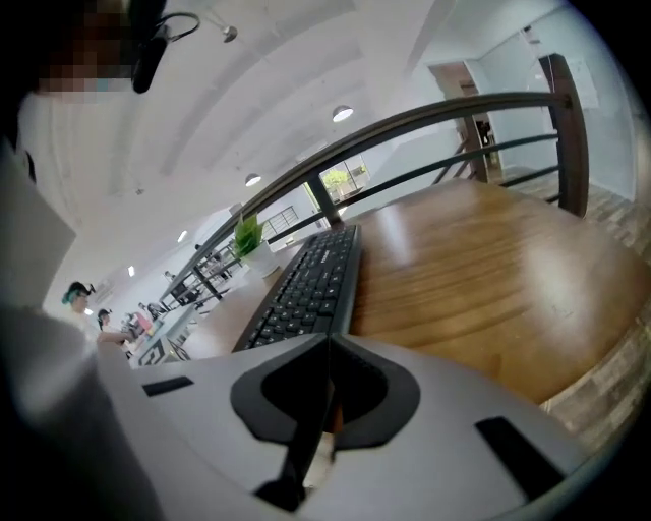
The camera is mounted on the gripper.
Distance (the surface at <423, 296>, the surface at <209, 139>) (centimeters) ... 494.4
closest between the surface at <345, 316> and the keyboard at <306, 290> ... surface at <345, 316>
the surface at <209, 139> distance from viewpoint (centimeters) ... 263.2
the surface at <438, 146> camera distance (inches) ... 59.3
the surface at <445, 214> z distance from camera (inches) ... 10.7
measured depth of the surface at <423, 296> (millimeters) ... 154
